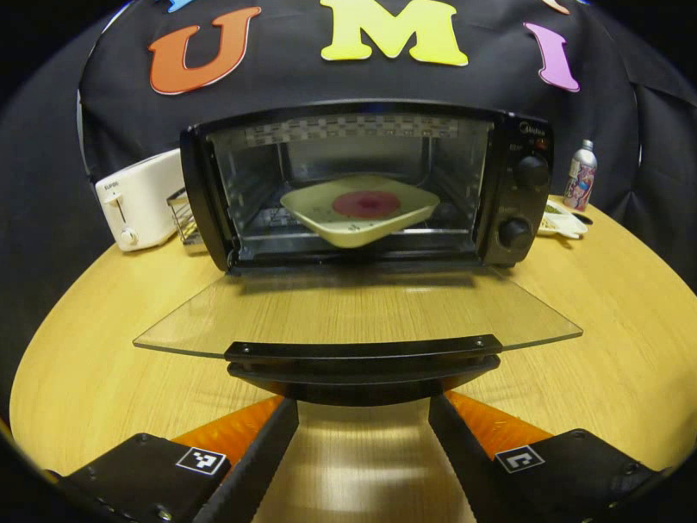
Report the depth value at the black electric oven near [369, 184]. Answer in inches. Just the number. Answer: 12.6
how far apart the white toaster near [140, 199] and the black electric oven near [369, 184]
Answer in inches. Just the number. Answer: 13.2
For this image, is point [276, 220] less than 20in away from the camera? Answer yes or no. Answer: yes
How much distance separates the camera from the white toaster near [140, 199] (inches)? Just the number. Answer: 12.4
